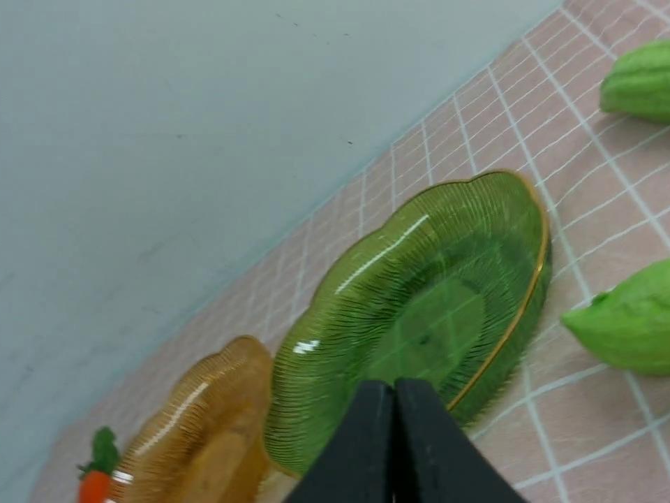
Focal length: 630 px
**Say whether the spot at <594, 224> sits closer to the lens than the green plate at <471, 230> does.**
Yep.

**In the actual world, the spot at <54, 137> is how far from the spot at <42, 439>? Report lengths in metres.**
0.54 m.

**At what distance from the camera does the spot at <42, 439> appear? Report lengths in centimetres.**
107 cm.

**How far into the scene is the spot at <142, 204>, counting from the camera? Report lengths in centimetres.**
86 cm.

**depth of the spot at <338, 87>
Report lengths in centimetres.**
77 cm.

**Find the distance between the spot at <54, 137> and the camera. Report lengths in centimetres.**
80 cm.

